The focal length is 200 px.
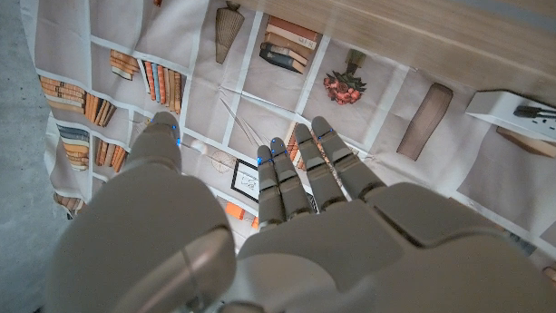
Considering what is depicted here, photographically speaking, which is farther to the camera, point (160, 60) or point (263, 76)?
point (160, 60)

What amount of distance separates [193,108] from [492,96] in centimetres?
68.6

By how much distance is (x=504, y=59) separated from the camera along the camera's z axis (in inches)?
11.51

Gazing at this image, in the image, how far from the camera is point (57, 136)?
0.742m

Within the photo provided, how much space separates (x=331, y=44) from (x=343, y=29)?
0.229ft

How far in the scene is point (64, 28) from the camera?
24.42 inches

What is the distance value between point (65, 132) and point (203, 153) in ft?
1.825

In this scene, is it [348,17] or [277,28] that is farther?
[277,28]

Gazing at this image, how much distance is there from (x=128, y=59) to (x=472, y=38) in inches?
30.74

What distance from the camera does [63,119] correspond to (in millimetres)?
703

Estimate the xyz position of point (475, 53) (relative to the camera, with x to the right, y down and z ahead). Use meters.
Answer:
(0.286, -0.137, 0.305)

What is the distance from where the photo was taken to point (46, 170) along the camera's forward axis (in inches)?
33.35

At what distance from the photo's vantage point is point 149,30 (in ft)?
1.853

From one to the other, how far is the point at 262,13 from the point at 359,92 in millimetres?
289

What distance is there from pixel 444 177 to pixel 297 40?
45.4cm

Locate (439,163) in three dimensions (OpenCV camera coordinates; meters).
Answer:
(0.373, 0.016, 0.476)

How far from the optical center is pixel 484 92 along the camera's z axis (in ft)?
1.386

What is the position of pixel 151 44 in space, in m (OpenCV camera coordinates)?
(-0.357, -0.289, 0.572)

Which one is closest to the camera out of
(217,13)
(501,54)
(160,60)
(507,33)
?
(507,33)

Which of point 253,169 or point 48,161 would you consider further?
point 48,161

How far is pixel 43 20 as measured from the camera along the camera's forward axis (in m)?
0.603

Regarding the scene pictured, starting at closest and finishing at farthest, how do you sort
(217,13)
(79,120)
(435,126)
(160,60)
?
(435,126) → (217,13) → (160,60) → (79,120)

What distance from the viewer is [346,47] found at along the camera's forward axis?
471 millimetres
